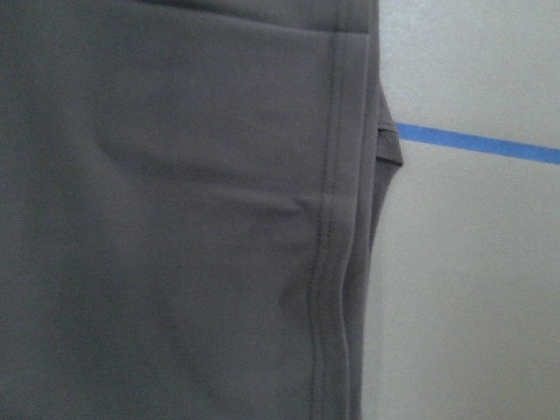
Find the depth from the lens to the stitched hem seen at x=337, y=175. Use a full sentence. From the lens, the stitched hem seen at x=337, y=175 is about 239 millimetres away.
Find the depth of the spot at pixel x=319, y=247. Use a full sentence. From the lens, the spot at pixel x=319, y=247 is about 233 millimetres away.
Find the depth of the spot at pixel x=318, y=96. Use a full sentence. From the lens, the spot at pixel x=318, y=96 is about 246 millimetres away.
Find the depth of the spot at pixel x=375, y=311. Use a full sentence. From the lens, the spot at pixel x=375, y=311 is about 242 millimetres away.
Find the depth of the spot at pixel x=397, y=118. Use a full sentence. From the lens, the spot at pixel x=397, y=118 is about 256 millimetres away.
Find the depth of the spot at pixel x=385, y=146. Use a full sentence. From the lens, the spot at pixel x=385, y=146 is about 246 millimetres away.
